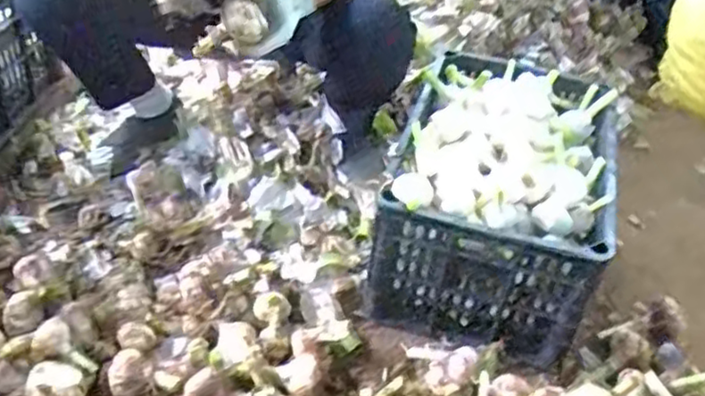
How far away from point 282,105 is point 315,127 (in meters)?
0.112

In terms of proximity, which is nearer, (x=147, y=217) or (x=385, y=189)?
(x=385, y=189)

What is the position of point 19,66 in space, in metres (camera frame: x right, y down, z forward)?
(-0.576, -0.227, 1.185)

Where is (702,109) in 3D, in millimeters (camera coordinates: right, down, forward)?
(762, -193, 1493)

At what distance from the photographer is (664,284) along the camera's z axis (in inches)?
44.91

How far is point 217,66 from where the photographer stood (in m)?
1.500

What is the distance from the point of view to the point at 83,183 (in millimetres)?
1217

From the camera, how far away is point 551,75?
3.721 feet

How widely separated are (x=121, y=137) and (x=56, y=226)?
212 millimetres

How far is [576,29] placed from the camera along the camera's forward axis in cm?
163.5

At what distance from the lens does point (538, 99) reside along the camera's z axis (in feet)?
3.652

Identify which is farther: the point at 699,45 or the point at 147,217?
the point at 699,45

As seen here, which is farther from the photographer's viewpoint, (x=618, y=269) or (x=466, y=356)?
(x=618, y=269)

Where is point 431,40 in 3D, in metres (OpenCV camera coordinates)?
(0.164, -0.328, 1.428)

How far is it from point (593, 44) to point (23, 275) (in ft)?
4.316

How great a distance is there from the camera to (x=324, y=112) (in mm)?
1258

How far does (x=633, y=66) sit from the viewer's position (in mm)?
1665

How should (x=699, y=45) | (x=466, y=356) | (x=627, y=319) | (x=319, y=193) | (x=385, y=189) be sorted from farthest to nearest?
(x=699, y=45) > (x=319, y=193) > (x=627, y=319) > (x=385, y=189) > (x=466, y=356)

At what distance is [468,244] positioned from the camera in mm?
888

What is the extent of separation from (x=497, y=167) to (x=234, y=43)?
0.387 metres

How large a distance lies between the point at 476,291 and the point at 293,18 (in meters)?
0.442

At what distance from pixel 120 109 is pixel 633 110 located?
1.100m

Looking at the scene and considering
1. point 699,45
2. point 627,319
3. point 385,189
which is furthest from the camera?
point 699,45
